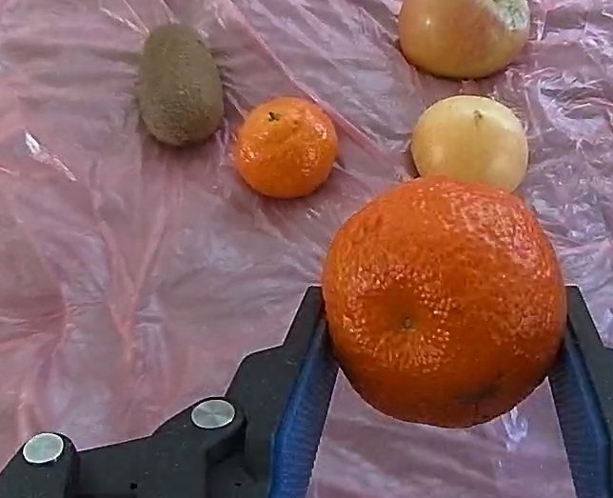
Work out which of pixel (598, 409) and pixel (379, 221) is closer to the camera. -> Pixel (598, 409).
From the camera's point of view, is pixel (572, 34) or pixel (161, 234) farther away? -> Pixel (572, 34).
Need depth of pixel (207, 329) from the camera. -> Roughly 217 mm.
